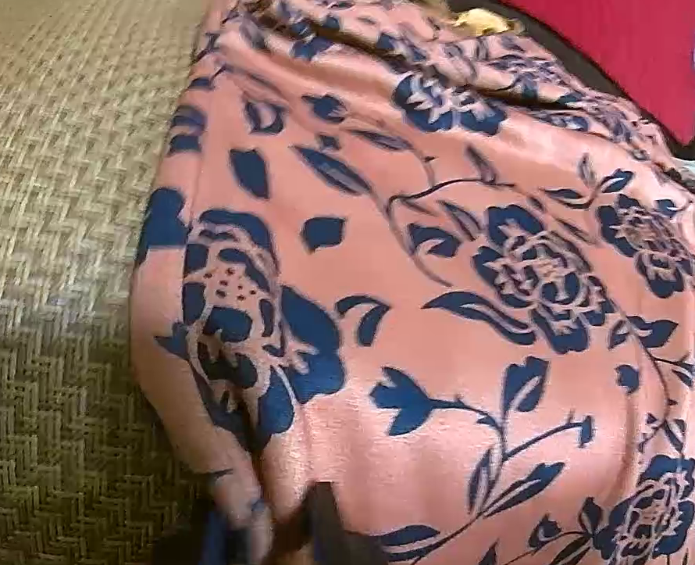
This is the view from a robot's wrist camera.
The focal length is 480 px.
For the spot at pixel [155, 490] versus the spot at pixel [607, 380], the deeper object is the spot at pixel [607, 380].
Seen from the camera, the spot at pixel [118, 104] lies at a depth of 15.4 centimeters.
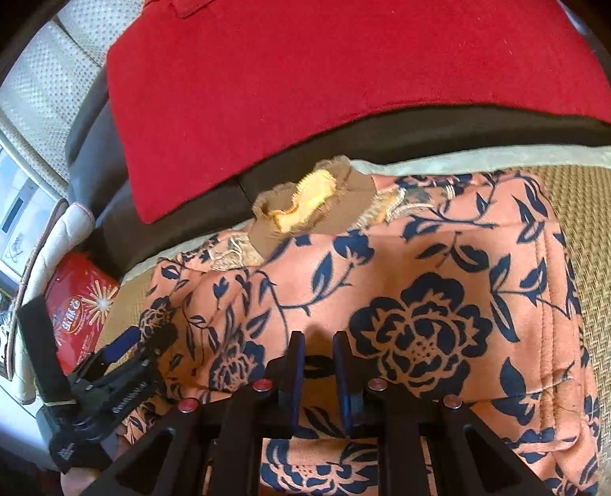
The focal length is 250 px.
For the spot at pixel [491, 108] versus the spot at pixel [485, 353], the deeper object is the spot at pixel [491, 108].
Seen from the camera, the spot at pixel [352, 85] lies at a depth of 22.6 centimeters.
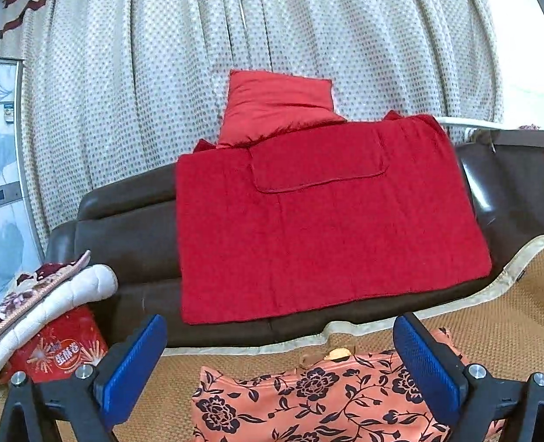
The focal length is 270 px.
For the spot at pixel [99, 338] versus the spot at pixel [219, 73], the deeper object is the spot at pixel [219, 73].
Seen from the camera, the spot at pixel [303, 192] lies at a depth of 73.1 centimeters.
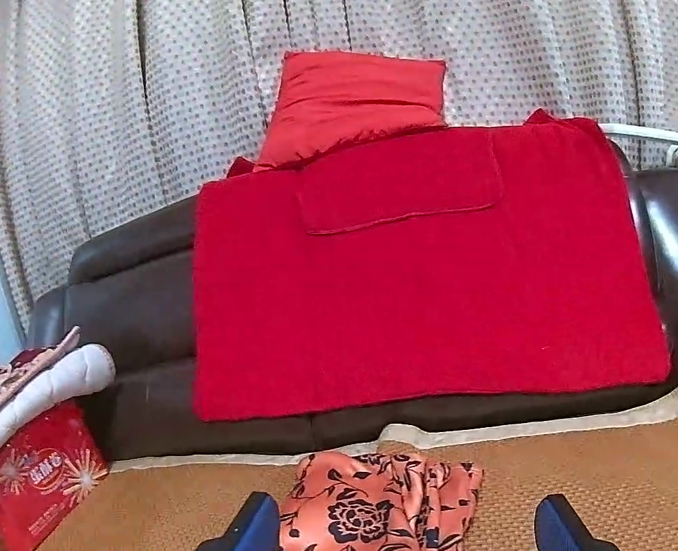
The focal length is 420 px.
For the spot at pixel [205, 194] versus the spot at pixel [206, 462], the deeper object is the spot at pixel [205, 194].
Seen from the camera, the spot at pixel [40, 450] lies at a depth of 61.2 centimeters.
